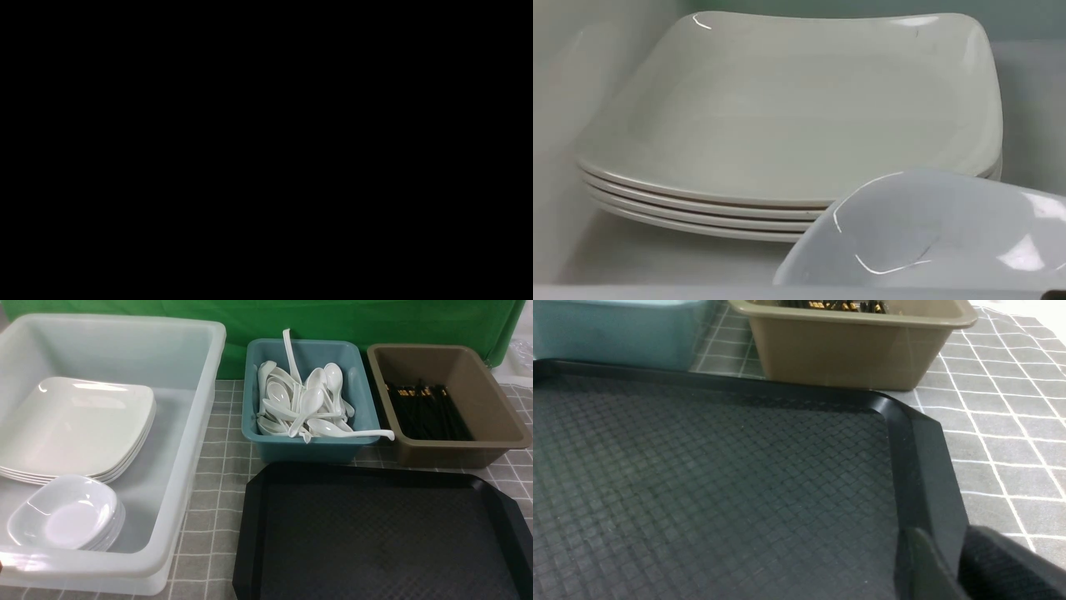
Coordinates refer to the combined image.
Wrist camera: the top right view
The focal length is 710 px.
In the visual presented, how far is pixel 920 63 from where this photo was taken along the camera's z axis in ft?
1.625

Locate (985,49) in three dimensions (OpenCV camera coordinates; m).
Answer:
(0.126, -0.068, 0.478)

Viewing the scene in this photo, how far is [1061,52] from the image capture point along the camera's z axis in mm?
562

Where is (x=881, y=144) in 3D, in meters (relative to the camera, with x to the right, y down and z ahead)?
(0.049, -0.003, 0.425)

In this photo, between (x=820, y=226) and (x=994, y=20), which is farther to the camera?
(x=994, y=20)

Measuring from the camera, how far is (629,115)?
44.8 cm

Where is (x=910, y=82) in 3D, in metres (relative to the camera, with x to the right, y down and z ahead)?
(0.076, -0.046, 0.481)

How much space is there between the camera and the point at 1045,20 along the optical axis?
0.572 m

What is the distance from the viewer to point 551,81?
1.274ft

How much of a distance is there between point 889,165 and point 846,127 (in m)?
0.052

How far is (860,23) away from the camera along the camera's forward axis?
526 millimetres

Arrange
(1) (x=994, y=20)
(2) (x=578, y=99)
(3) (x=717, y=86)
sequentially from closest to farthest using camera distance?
(2) (x=578, y=99) → (3) (x=717, y=86) → (1) (x=994, y=20)

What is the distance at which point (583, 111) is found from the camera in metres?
0.418

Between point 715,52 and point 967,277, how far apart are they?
296 mm

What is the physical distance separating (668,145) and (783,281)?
203 millimetres

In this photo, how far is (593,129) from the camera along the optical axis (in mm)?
422

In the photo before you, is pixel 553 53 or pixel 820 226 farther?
pixel 553 53

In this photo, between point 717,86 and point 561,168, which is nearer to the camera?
point 561,168

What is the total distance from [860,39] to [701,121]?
138mm

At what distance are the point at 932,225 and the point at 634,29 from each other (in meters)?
0.285

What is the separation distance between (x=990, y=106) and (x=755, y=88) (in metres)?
0.159

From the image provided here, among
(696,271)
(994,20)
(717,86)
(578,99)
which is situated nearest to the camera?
(696,271)

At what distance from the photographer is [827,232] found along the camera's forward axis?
0.900 ft
